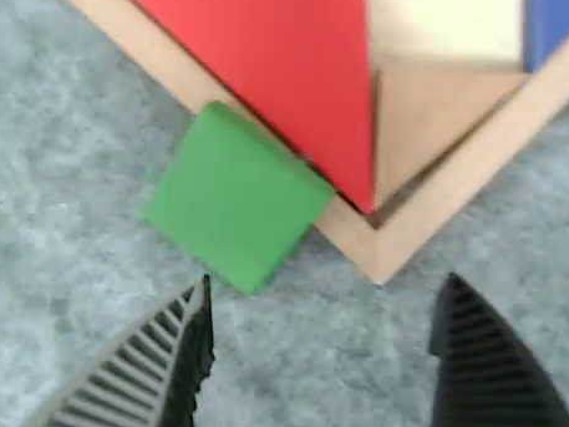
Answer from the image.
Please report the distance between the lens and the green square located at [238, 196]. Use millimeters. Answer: Around 129 millimeters
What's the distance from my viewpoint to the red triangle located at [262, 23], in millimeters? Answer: Around 126 millimeters
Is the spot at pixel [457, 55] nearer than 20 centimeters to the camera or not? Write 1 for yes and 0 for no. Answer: 1
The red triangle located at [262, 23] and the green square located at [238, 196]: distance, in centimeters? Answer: Around 3.9 centimeters
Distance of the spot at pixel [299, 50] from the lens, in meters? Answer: Around 0.127 meters
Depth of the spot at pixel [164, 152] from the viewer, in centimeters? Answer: Around 13.7 centimeters
